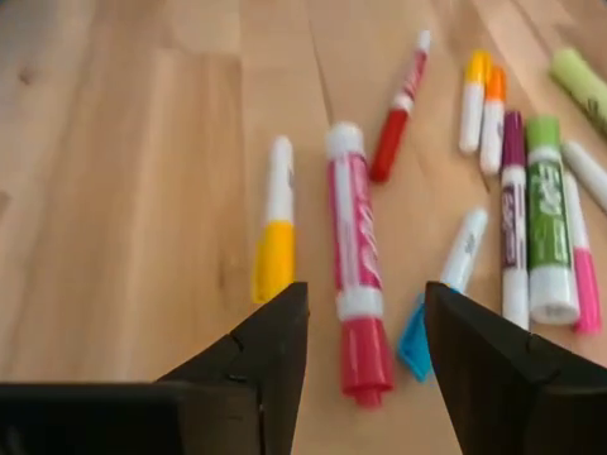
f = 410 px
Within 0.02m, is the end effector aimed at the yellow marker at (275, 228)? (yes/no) no
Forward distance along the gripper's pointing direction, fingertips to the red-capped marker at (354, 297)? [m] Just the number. 0.028
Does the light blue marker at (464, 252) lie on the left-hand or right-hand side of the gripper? right
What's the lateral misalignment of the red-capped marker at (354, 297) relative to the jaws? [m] left: 0.002
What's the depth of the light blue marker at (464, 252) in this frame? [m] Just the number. 0.170
